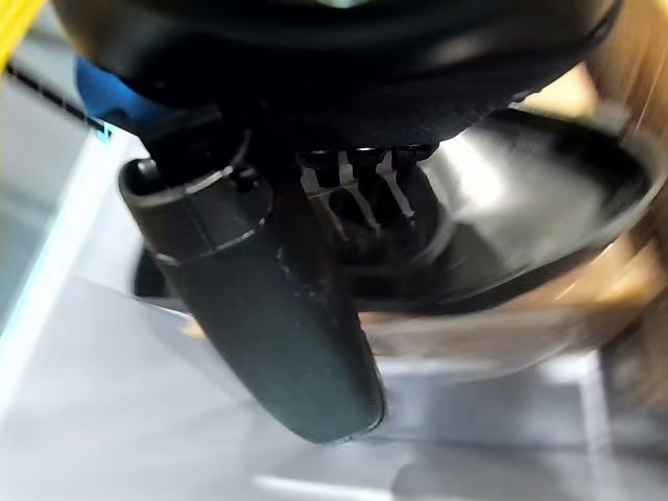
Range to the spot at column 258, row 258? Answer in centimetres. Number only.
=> 6.2
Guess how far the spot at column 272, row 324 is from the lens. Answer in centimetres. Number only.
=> 7.0
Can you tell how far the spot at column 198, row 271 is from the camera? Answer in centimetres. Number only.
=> 6.1
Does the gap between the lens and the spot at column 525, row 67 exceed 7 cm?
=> No.
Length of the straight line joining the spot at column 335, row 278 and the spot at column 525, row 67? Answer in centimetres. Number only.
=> 5.2
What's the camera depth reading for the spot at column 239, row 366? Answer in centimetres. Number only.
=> 7.7
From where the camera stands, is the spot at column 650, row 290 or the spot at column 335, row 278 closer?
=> spot at column 335, row 278
